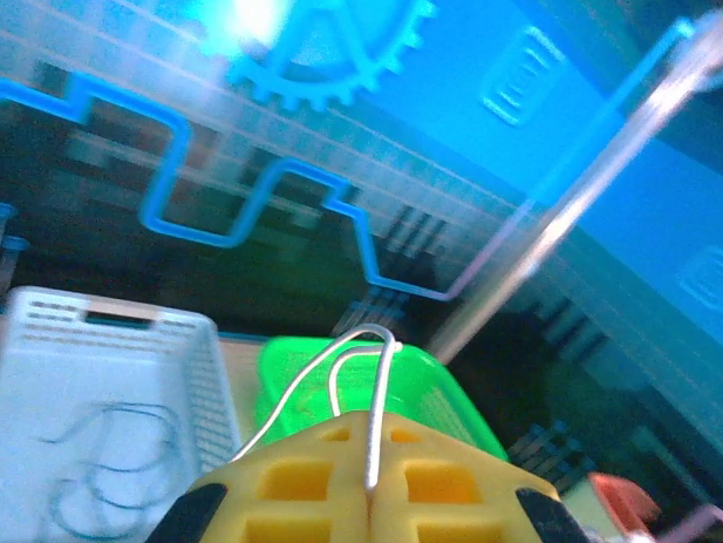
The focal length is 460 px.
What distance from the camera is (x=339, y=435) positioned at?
0.265 feet

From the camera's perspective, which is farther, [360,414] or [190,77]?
[190,77]

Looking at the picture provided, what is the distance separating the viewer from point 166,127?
0.49 meters

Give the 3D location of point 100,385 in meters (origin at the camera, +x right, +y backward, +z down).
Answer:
(-0.297, -0.516, 0.129)

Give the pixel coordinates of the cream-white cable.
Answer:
[381, 364]

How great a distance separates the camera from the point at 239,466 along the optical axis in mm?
69

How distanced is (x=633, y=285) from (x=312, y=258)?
1.753 ft

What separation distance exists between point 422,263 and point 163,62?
0.52m

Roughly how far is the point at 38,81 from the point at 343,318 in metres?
0.56

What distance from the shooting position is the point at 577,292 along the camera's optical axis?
0.82m

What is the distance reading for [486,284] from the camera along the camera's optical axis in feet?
3.06

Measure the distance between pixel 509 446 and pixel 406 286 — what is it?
36.7cm

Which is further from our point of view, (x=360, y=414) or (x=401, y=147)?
(x=401, y=147)

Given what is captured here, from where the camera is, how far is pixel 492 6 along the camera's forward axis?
1.812 ft

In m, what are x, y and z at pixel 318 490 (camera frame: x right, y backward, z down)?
(-0.007, -0.072, 0.035)

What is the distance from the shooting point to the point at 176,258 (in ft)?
1.97

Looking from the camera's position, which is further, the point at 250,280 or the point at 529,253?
the point at 529,253

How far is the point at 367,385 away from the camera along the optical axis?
76.1 centimetres
